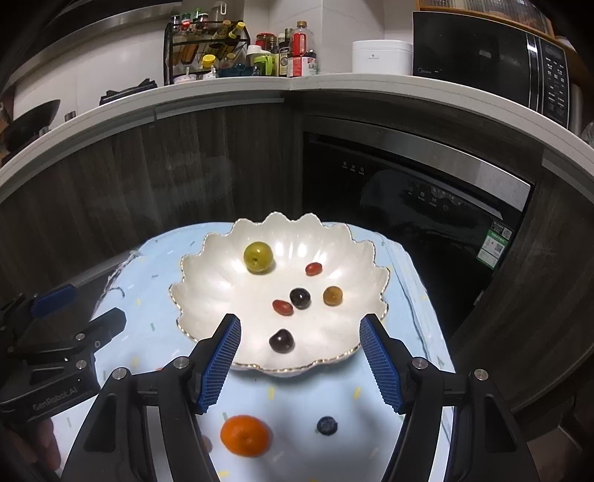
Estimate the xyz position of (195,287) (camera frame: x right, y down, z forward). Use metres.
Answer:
(-0.149, 0.047, 0.301)

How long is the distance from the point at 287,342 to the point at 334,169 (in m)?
0.471

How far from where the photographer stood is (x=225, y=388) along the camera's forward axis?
0.732ft

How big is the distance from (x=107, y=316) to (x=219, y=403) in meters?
0.162

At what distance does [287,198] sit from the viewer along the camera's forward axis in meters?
0.764

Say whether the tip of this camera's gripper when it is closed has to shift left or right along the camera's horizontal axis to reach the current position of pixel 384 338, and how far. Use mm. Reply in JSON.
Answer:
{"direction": "right", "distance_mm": 37}

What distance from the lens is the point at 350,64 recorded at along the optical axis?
1.992 feet

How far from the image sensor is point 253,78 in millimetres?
447

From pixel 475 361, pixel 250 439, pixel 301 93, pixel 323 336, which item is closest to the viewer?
pixel 250 439

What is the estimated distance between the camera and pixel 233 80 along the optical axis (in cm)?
42.3

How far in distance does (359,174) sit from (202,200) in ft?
1.378

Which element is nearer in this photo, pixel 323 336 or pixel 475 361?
pixel 323 336

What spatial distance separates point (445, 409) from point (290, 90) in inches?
30.30

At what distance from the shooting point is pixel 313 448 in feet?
0.558

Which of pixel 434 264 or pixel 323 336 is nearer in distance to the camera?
pixel 323 336

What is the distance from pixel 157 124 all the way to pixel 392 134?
525 mm

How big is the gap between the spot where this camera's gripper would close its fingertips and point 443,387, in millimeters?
87

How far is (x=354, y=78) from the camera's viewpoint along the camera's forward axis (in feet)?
1.192

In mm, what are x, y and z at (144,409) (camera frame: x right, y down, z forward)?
(-61, 61, 59)

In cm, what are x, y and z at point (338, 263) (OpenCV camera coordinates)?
(6.1, 1.4, 36.2)

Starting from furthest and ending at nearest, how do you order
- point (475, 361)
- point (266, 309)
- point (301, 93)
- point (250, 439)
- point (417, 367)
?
point (301, 93) → point (475, 361) → point (266, 309) → point (250, 439) → point (417, 367)

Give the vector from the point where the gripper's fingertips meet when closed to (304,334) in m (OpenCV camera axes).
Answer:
(0.005, 0.065, 0.152)

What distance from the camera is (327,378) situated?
0.238m

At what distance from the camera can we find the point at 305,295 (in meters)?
0.308

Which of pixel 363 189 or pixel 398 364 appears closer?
pixel 398 364

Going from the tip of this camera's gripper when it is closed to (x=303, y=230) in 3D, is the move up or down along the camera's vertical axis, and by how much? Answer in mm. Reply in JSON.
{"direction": "up", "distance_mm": 80}

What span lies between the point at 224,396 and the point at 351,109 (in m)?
0.588
